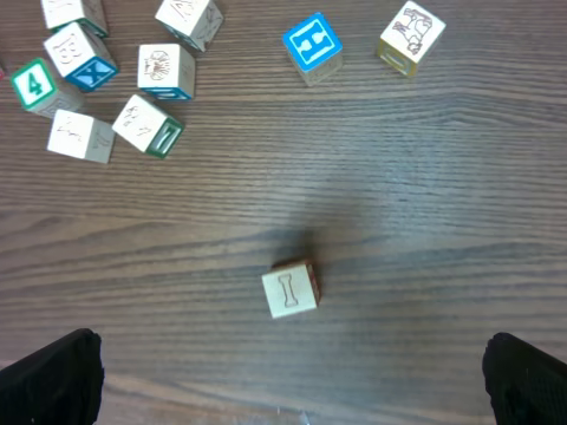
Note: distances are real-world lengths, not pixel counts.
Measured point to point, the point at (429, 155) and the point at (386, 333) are 0.127 meters apart.
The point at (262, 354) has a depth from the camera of 0.279 meters.
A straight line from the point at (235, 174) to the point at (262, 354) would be 0.133 meters long.
